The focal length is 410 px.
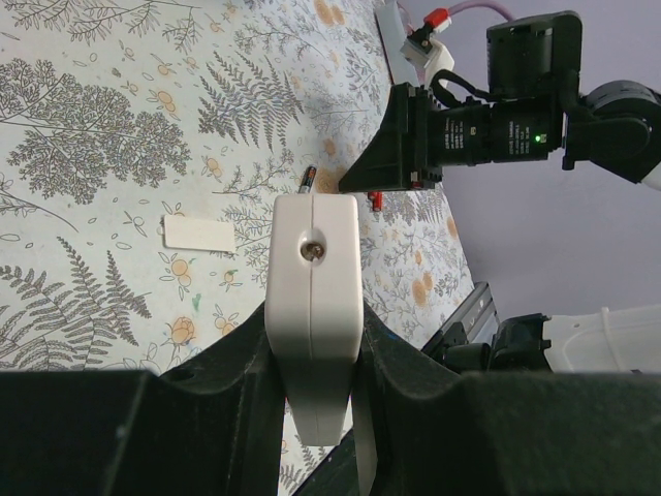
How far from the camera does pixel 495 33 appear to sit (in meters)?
0.328

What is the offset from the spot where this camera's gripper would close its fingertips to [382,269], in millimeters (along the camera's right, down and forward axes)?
(76, 4, 356)

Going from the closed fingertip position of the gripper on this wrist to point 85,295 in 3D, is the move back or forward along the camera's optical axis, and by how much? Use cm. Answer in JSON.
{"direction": "forward", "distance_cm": 8.3}

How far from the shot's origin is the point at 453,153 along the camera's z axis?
1.273 feet

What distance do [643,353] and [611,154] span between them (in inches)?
8.92

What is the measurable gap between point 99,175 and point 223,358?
0.218 meters

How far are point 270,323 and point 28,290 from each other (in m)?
0.192

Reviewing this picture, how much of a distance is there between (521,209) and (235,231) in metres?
0.588

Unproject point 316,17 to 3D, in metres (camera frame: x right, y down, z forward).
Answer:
(-0.008, -0.304, 0.521)

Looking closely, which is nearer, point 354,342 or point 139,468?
point 139,468

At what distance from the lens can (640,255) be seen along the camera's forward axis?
0.647 m

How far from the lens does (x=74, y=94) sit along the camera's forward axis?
0.253 metres

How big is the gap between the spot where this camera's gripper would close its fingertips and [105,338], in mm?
156

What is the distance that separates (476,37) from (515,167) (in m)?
0.238

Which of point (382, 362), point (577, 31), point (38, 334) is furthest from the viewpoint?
point (577, 31)

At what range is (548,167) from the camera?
0.689m

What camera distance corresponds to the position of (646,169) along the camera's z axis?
0.323 m

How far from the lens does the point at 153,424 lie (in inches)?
1.56

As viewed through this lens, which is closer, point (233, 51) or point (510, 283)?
point (233, 51)

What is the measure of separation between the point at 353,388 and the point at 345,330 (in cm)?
3.8

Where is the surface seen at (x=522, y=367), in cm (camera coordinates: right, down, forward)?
(23.5, 13.6, 47.4)

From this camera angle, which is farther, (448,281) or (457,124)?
(448,281)

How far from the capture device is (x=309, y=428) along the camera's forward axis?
0.151 meters

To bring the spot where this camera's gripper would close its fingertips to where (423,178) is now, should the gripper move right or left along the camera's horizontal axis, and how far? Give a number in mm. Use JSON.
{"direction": "right", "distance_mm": 101}

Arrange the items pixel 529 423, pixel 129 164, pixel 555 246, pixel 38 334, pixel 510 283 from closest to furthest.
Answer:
pixel 529 423 → pixel 38 334 → pixel 129 164 → pixel 555 246 → pixel 510 283

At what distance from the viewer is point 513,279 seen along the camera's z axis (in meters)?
0.765

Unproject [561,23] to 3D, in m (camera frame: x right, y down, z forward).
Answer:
(0.186, -0.177, 0.311)
